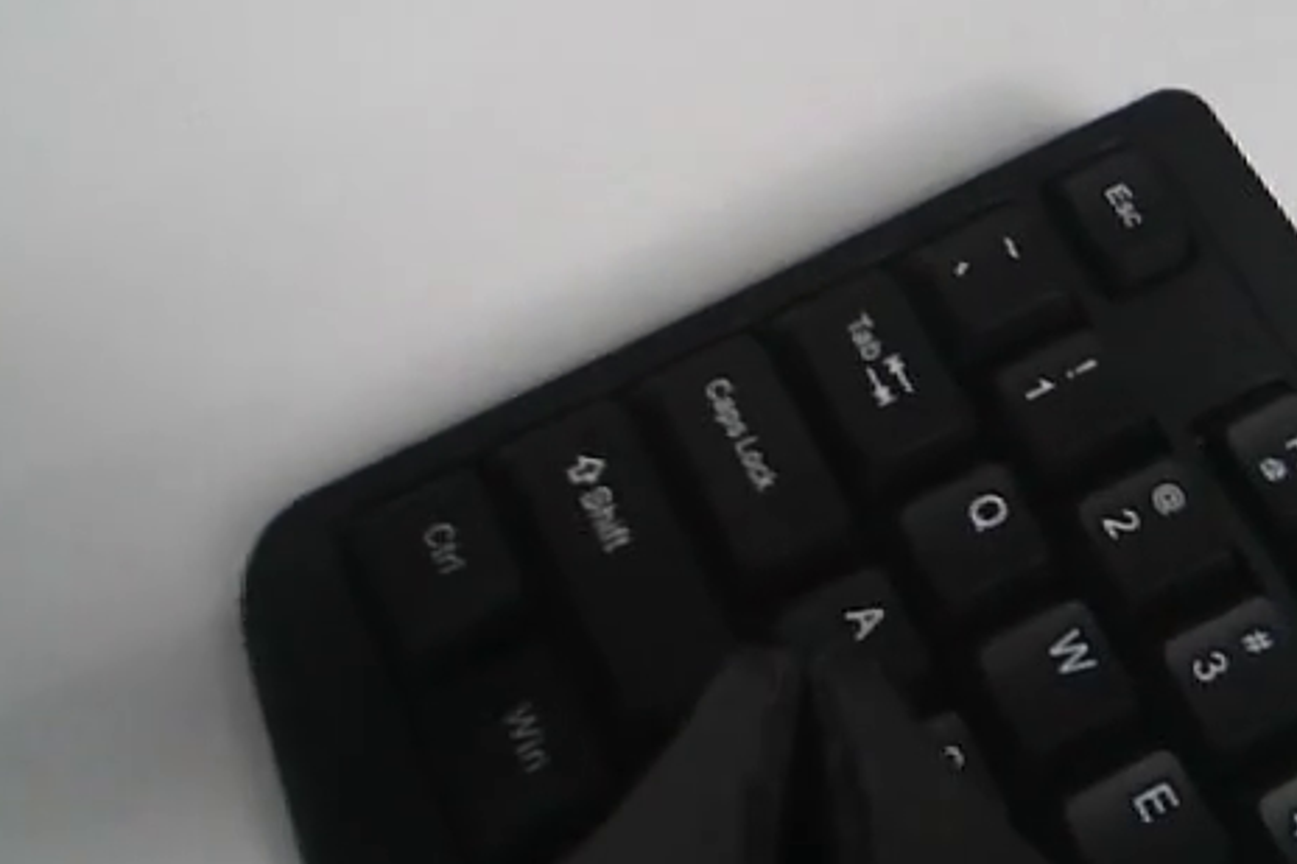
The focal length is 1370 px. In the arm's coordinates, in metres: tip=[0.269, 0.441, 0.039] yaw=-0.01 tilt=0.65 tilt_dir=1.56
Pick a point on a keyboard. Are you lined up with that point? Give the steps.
Keyboard: pixel (1060, 443)
Going straight down, the gripper lands at: (787, 825)
Gap right in the picture ~ 0.032 m
Gap up in the picture ~ 0.044 m
Picture right, in the arm's axes = (cos(yaw), sin(yaw)) = (cos(-0.01), sin(-0.01)) = (1.000, -0.010)
Picture up, in the arm's axes = (-sin(yaw), cos(yaw)) = (0.010, 1.000)
Move = gap right * picture right + gap up * picture up = 0.032 * (1.000, -0.010) + 0.044 * (0.010, 1.000) = (0.032, 0.044) m
Goal = tip + move = (0.269, 0.441) + (0.032, 0.044) = (0.301, 0.485) m
Distance to move = sqrt(0.032**2 + 0.044**2) = 0.054 m
Lined up (within 0.02 m)? 0.054 >= 0.02, so no
